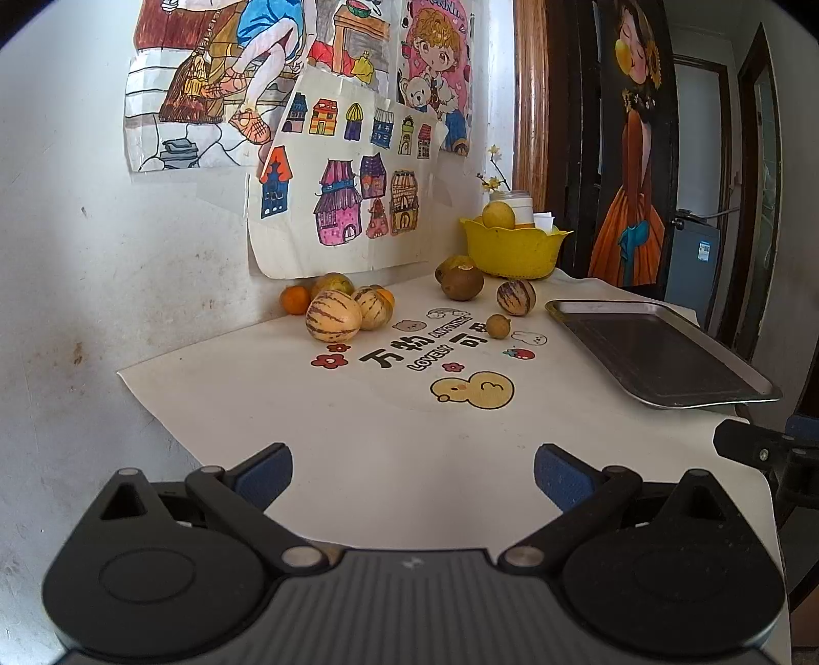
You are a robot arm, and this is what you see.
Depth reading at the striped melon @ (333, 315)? Roughly 13.2 inches from the viewpoint.
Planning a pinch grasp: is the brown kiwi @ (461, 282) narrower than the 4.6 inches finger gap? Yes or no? Yes
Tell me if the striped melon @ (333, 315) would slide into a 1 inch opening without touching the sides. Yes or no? No
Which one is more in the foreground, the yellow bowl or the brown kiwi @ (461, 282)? The brown kiwi is nearer the lens.
